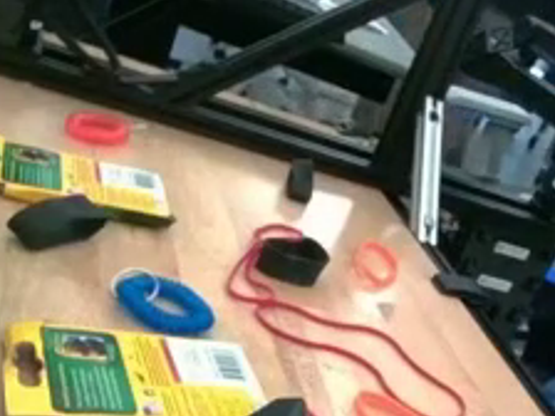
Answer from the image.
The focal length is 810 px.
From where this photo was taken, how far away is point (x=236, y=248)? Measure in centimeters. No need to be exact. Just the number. 54
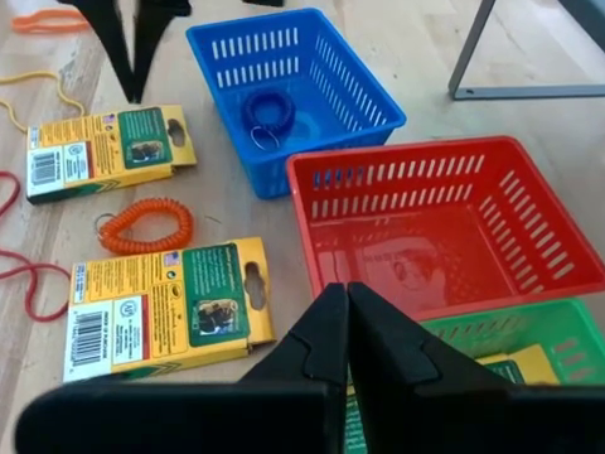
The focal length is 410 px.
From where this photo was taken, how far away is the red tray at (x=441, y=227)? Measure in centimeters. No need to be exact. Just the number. 29
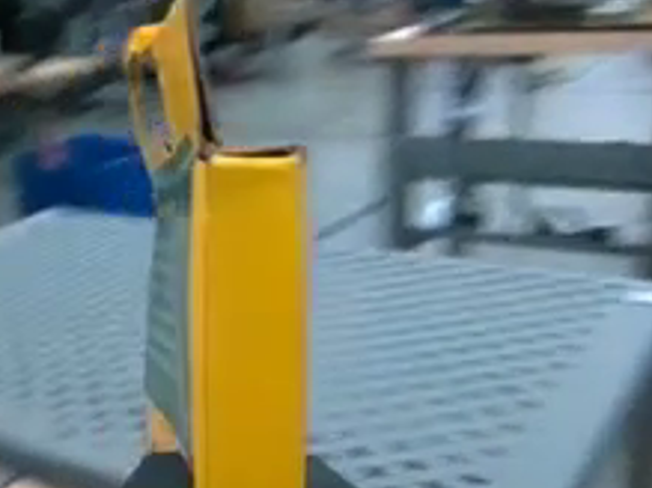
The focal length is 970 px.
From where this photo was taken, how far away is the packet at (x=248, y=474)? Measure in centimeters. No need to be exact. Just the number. 8
